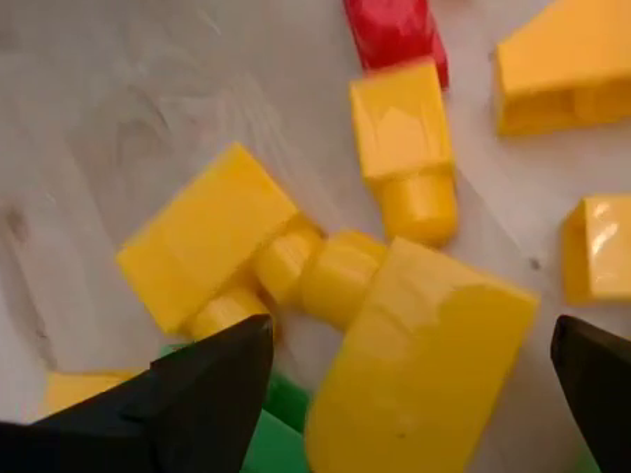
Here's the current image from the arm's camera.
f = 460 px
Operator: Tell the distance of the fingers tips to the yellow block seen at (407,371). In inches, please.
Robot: Distance is 0.4 in.
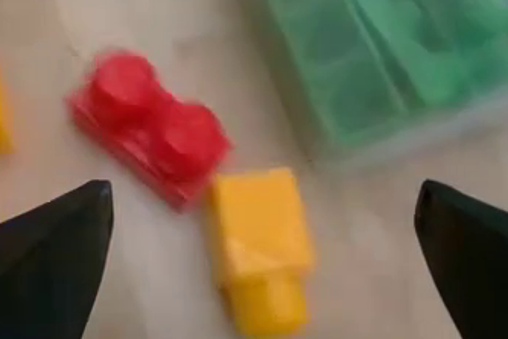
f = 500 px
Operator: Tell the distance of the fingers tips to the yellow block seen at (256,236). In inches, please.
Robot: Distance is 2.3 in.
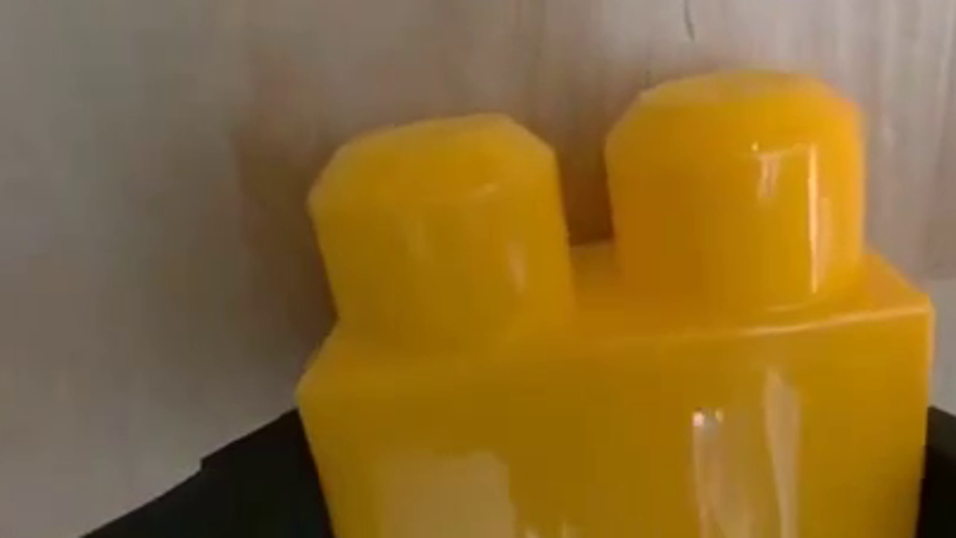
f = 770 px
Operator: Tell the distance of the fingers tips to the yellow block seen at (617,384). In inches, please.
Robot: Distance is 1.5 in.
